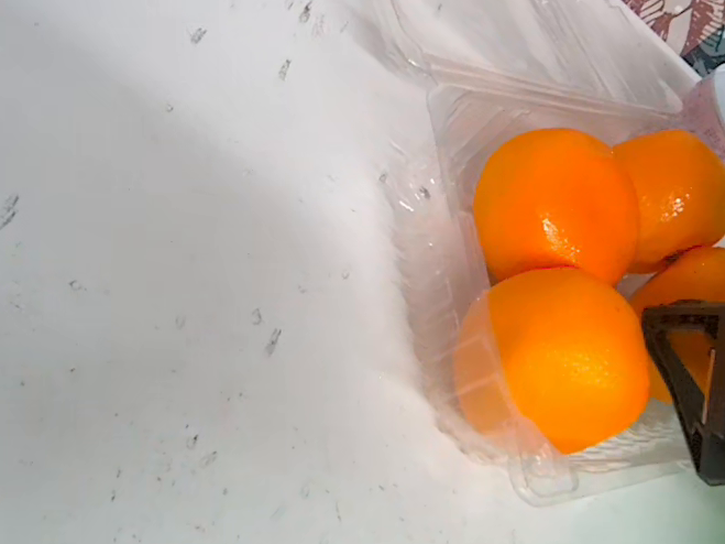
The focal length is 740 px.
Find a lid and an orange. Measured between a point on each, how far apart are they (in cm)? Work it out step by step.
Lid: at (498, 10), depth ≈ 44.5 cm
Orange: at (564, 368), depth ≈ 26.5 cm
Offset across the image ≈ 16.3 cm
Depth offset = 44.5 - 26.5 = 18.0 cm
Distance = √(offset across the image² + depth offset²) = √(16.3² + 18.0²) = 24.3 cm
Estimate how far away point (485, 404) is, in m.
0.278
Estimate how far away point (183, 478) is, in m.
0.239
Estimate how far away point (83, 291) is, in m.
0.244
